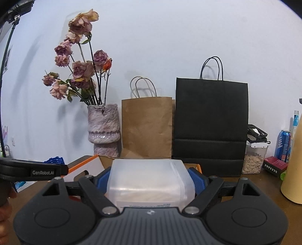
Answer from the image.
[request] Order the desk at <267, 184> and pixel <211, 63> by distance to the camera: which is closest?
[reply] The desk at <267, 184> is the nearer one.
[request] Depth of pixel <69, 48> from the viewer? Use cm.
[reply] Depth: 34.2 centimetres.
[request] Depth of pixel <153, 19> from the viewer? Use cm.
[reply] About 47.8 centimetres from the camera.
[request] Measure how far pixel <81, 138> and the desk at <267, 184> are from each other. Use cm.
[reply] I'd say 84.6 centimetres.
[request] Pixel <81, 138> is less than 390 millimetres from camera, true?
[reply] No
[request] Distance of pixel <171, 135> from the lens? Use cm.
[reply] The depth is 49.8 centimetres.
